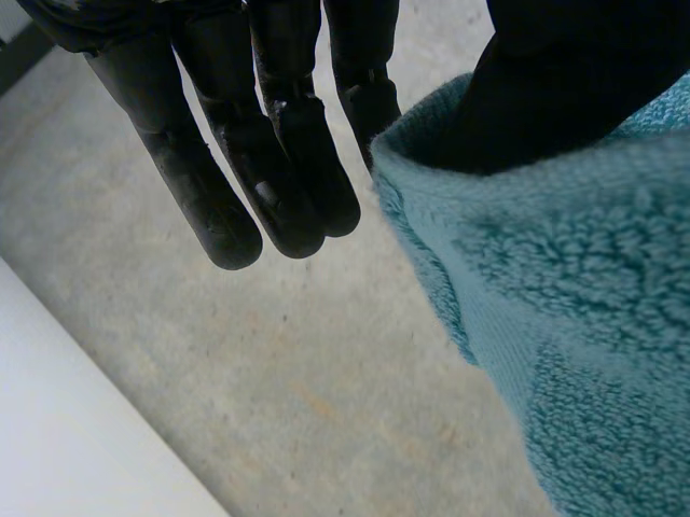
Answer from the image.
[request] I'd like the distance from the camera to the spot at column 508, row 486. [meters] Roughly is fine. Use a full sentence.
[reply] Along the camera's viewing axis, the spot at column 508, row 486 is 0.61 m out.
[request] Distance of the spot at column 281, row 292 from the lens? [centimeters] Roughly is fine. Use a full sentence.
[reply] The spot at column 281, row 292 is at a depth of 79 cm.
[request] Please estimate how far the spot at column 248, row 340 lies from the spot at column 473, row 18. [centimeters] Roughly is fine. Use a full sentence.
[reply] The distance of the spot at column 248, row 340 from the spot at column 473, row 18 is about 80 cm.
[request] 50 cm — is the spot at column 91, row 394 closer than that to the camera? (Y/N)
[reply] N
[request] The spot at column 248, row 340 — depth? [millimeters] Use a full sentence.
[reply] The distance from the camera to the spot at column 248, row 340 is 772 mm.
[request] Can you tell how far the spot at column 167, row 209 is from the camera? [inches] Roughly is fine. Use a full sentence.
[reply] From where the picture was taken, the spot at column 167, row 209 is about 36 in away.
